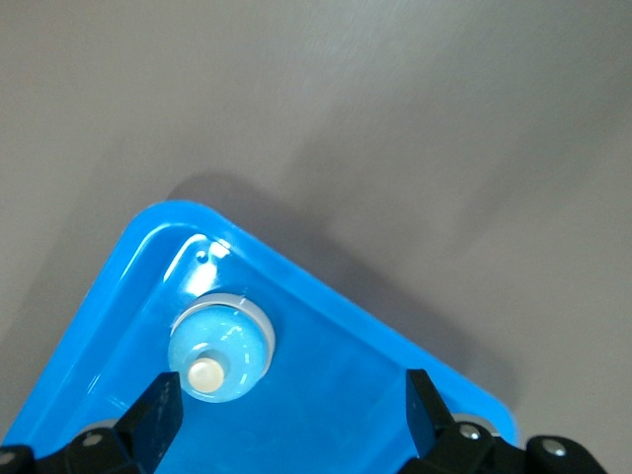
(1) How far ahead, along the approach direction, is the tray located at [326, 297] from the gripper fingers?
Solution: 4.5 cm
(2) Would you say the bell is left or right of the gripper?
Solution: left
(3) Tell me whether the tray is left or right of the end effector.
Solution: right
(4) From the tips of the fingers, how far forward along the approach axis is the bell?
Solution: 4.7 cm
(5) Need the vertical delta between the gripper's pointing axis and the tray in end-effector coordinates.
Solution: up: 2.3 cm
